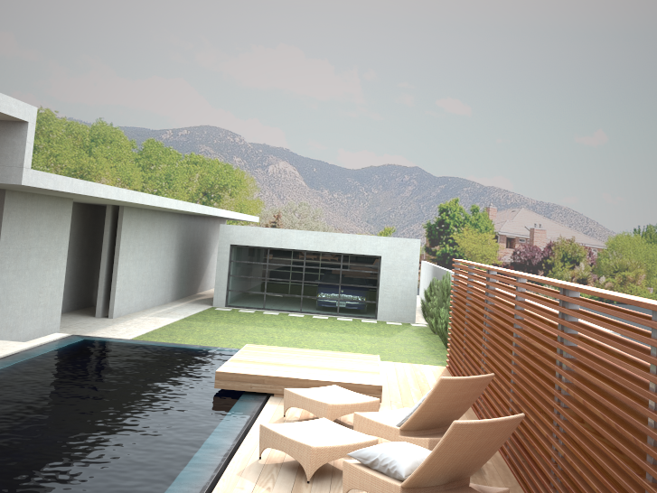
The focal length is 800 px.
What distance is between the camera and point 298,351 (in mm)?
11895

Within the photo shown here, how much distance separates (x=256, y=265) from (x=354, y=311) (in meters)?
3.67

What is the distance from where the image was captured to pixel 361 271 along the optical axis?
1067 inches

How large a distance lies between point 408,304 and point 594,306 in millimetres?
22005

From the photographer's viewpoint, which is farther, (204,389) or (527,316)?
(204,389)

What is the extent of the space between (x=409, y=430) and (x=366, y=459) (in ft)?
4.72

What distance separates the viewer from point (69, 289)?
22.0 meters

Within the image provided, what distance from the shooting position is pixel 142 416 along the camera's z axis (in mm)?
8291

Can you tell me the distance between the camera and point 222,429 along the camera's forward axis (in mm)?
8038

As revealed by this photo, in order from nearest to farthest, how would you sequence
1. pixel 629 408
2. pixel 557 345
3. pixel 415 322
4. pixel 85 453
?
pixel 629 408, pixel 557 345, pixel 85 453, pixel 415 322

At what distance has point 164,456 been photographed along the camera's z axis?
698cm

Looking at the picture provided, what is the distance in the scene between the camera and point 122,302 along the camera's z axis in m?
22.0

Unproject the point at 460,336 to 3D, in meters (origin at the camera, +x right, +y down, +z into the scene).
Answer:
(1.87, 1.26, 11.55)

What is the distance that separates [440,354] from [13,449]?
13.7m

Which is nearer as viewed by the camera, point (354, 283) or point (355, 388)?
point (355, 388)

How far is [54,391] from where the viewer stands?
914 cm

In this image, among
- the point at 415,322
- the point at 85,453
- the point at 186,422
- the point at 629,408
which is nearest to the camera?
the point at 629,408

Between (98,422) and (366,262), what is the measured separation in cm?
1953

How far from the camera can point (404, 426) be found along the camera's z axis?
24.0 feet

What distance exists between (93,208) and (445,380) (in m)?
18.1

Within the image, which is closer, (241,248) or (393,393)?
(393,393)

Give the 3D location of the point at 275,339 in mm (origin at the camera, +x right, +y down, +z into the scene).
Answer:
(-1294, 2246, 19705)

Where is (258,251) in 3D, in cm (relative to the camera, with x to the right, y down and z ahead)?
(-240, 16, 2729)
